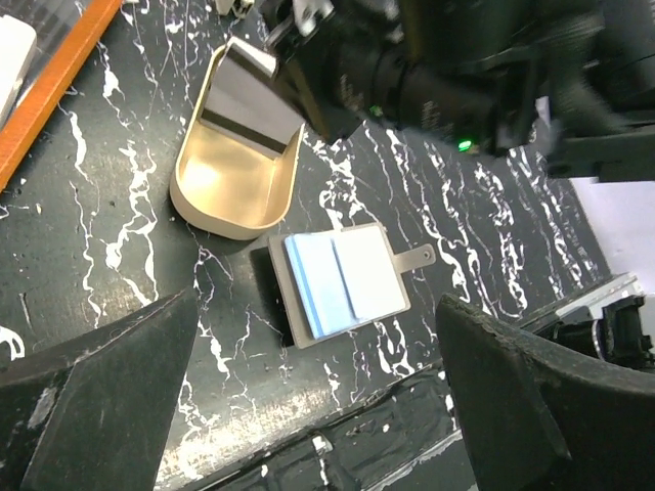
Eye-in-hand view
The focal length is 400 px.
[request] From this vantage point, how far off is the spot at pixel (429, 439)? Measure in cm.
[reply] About 41.1 cm.
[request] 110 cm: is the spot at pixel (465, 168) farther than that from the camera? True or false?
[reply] False.
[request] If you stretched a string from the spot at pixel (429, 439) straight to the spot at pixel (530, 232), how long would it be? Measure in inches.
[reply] About 14.2 in.
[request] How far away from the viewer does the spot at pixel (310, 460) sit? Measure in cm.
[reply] About 34.8 cm.
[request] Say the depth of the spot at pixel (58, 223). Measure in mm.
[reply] About 305 mm.
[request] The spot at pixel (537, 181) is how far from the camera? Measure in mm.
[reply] About 659 mm.
